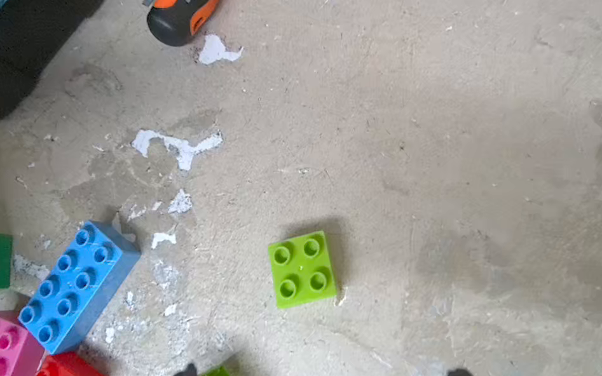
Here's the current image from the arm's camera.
(1) From the camera, how far is the long light-blue brick @ (78, 284)? (in centimeters) Round it. Format: JSON
Solution: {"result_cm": 25}
(2) What's the straight distance from the surface at (147, 96) over to the long light-blue brick @ (78, 284)? (in centimeters) Round it. Format: JSON
Solution: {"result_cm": 12}
(3) Based on this photo, what's the distance between the upright lime brick @ (302, 268) and the surface at (214, 348)? (in centimeters) Round it. Format: JSON
Solution: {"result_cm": 7}
(4) Which is closer: the surface at (132, 7), the upright lime brick @ (302, 268)? Format: JSON
Solution: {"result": "upright lime brick @ (302, 268)"}
